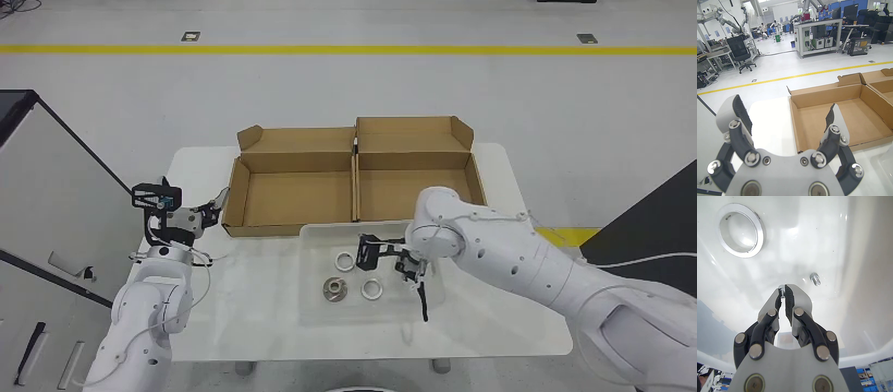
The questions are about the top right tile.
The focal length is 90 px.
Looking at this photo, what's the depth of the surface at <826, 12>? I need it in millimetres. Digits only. 2672
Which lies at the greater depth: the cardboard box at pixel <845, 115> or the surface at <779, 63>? surface at <779, 63>
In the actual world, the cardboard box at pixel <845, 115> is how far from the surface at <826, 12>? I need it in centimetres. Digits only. 362.6
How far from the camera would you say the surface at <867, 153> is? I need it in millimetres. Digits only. 250
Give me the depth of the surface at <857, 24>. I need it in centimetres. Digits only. 242.9
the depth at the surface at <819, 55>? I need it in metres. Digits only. 2.898
